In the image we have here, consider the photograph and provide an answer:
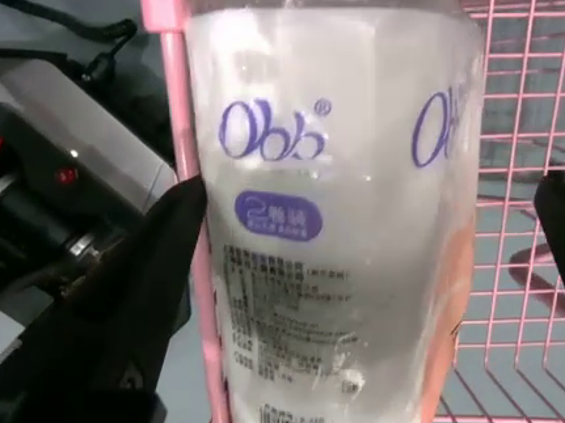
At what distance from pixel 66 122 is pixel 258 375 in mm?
616

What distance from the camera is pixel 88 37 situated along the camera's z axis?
2.684 feet

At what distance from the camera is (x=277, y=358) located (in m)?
0.127

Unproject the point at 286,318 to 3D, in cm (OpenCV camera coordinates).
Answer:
(0.1, 2.9, 11.9)

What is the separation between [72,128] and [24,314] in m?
0.485

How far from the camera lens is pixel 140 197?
2.214 feet

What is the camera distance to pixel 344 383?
0.122 m

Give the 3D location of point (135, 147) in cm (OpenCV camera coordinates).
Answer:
(-20.6, -9.1, 64.6)

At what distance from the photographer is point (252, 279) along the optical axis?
12.1 cm

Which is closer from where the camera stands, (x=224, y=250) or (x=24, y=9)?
(x=224, y=250)

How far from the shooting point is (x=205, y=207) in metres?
0.130

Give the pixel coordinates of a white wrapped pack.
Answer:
(325, 220)

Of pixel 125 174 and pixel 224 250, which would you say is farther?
pixel 125 174

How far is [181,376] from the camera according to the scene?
1039mm

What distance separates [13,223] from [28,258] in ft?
0.214

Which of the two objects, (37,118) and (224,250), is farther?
(37,118)

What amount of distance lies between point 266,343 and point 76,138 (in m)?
0.615

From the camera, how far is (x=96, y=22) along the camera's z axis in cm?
80.4
